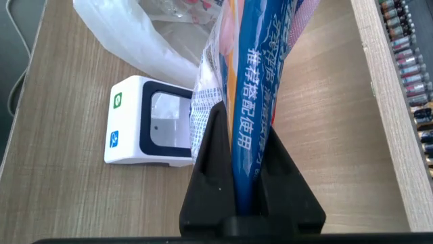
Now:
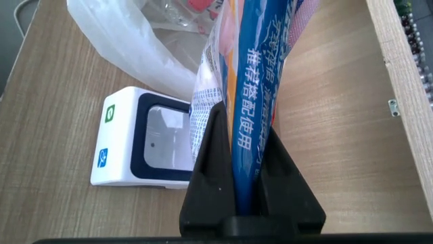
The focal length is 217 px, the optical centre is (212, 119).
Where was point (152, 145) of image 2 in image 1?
[156, 128]
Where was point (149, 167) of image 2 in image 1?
[155, 145]
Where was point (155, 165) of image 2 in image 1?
[161, 144]
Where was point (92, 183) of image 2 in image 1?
[106, 161]
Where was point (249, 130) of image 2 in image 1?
moved
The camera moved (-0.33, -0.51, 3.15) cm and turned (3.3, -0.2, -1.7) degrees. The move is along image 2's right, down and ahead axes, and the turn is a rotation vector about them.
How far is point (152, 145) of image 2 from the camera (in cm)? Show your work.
In image 1: (156, 128)
Lens distortion: small
Corrected for the turn = (156, 128) rotated by (-3.3, 0.2, 1.7) degrees = (156, 139)
Shift in y = 139 - 145 = -6 px, too small to triangulate
Depth by eye ≈ 23.3 cm
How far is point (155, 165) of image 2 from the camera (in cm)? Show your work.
In image 1: (161, 144)
Lens distortion: small
Corrected for the turn = (161, 144) rotated by (-3.3, 0.2, 1.7) degrees = (160, 155)
Shift in y = 155 - 165 = -10 px
Pixels from centre = 155 - 119 = 36 px
Depth = (focal length · move down - pixels from centre · move ahead) / shift = (217 · (-0.51) - 36 · 3.15) / (-10) = (-110.67 - 113.4) / (-10) = -224.07 / (-10) = 22.4 cm
